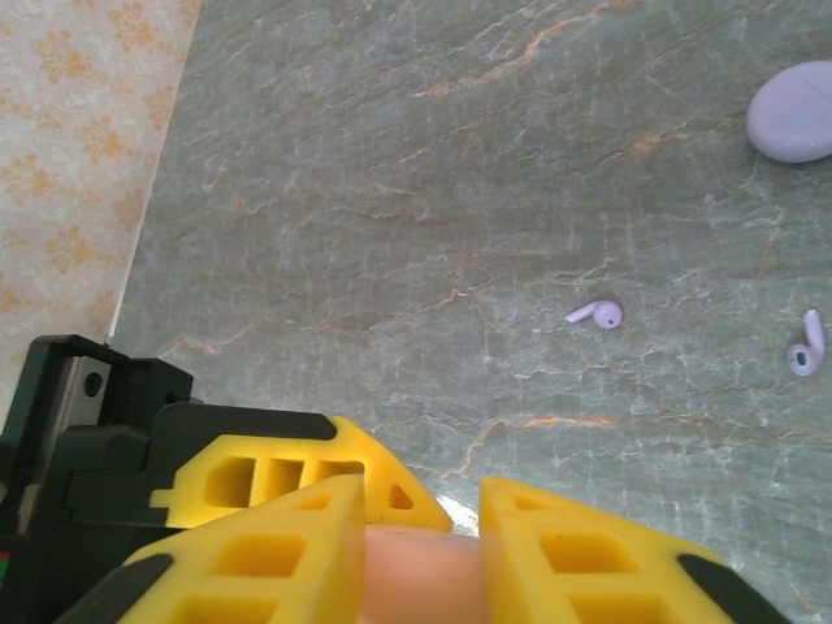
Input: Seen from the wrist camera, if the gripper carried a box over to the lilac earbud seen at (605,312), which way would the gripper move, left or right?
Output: Right.
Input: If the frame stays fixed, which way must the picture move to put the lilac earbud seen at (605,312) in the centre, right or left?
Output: Left.
